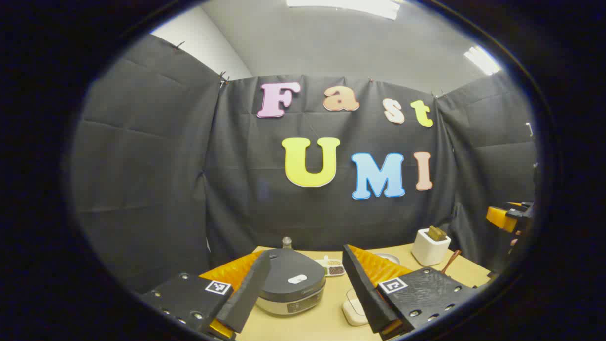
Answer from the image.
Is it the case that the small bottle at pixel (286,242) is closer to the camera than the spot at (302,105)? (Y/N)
Y.
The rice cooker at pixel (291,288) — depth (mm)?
Approximately 248 mm.
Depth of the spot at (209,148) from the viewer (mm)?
Approximately 944 mm.
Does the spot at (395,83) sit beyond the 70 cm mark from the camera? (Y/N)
Y.
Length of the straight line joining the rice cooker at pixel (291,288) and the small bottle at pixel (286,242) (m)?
Approximately 0.380 m.
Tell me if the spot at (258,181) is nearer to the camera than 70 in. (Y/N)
Y.
